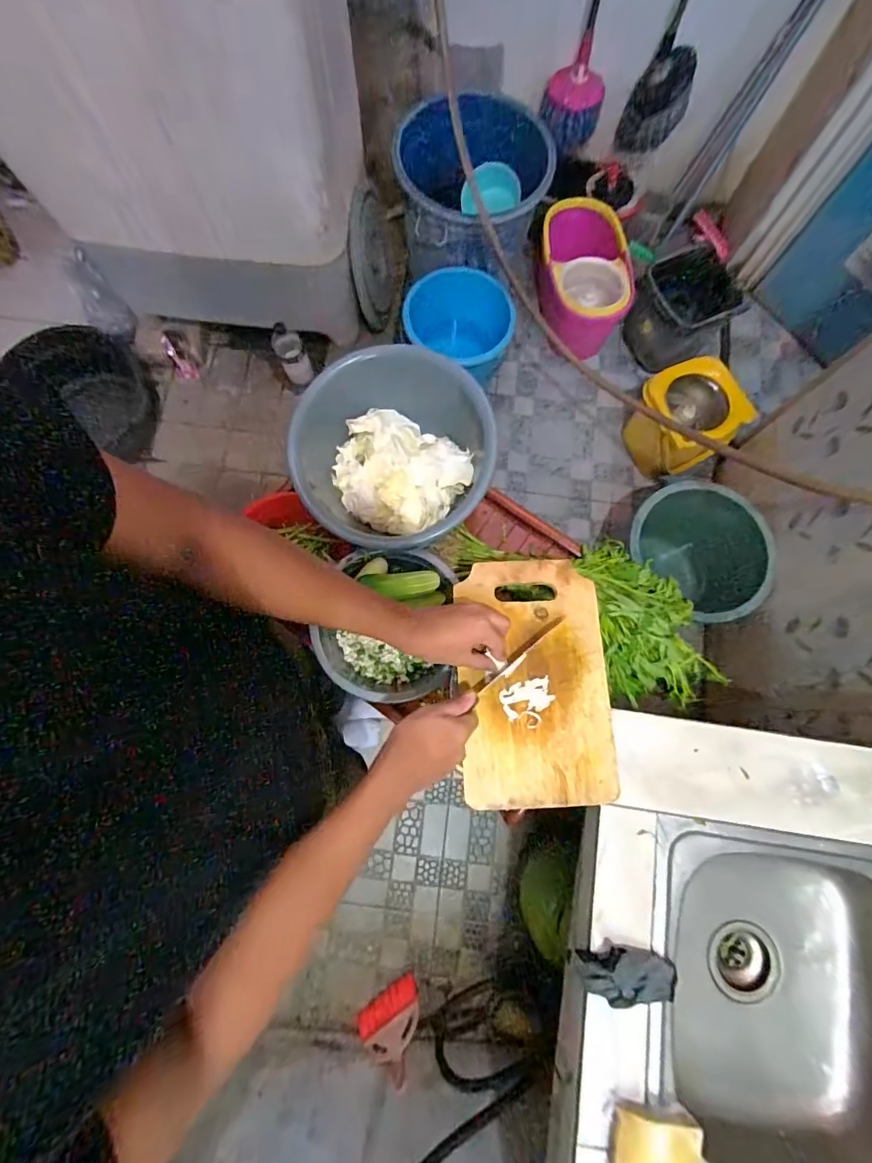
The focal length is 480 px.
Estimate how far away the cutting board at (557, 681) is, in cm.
58.2
